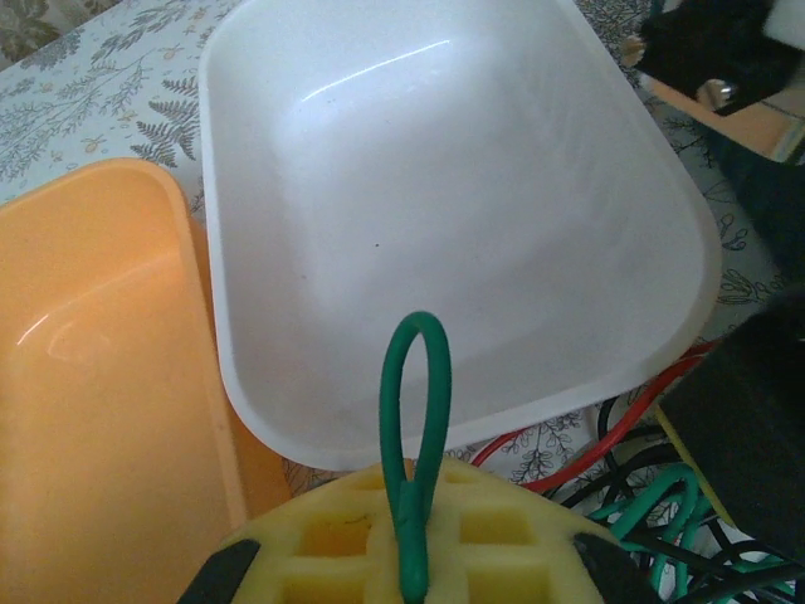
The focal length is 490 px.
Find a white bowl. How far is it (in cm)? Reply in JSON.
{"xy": [440, 189], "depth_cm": 24.8}
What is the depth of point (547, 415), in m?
0.134
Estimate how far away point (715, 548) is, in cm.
15.9
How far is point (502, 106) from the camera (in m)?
0.259
